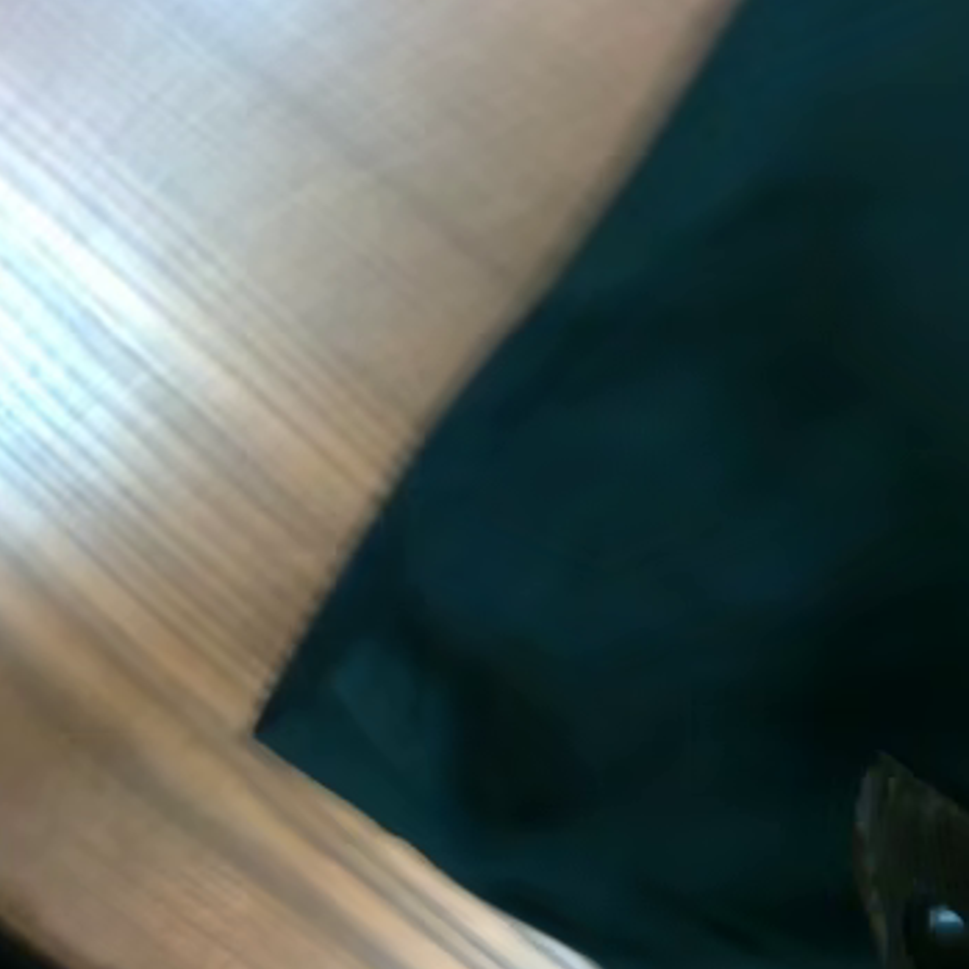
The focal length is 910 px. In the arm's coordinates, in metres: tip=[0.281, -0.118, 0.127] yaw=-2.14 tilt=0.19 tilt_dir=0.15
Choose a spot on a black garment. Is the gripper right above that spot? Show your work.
Black garment: pixel (853, 495)
Where the gripper would land: (494, 447)
Offset right in the image: about 0.087 m
Offset up in the image: about -0.007 m
Image right, in the arm's axes = (cos(yaw), sin(yaw)) = (cos(-2.14), sin(-2.14)) = (-0.539, -0.842)
Image up, in the arm's axes = (-sin(yaw), cos(yaw)) = (0.842, -0.539)
Move = offset right * image right + offset up * image up = 0.087 * (-0.539, -0.842) + (-0.007) * (0.842, -0.539) = (-0.053, -0.069) m
Goal = tip + move = (0.281, -0.118) + (-0.053, -0.069) = (0.228, -0.187) m
Distance to move = sqrt((-0.053)^2 + (-0.069)^2) = 0.087 m
Lined up (within 0.02 m)? 0.087 >= 0.02, so no
